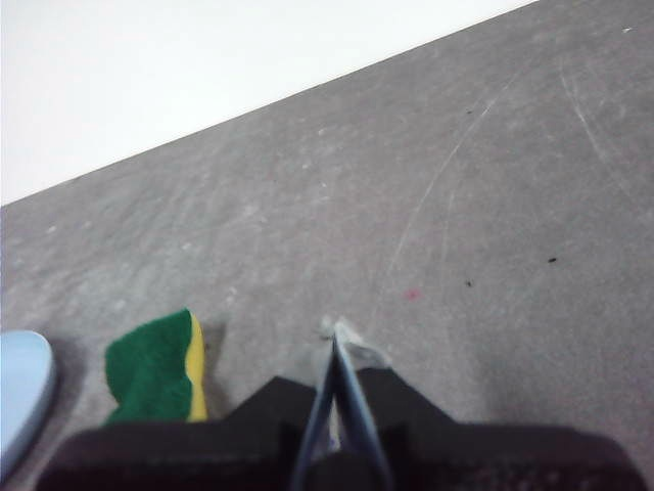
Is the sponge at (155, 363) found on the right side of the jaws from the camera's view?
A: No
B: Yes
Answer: A: No
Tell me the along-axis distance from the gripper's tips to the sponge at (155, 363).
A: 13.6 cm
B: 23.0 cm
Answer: A: 13.6 cm
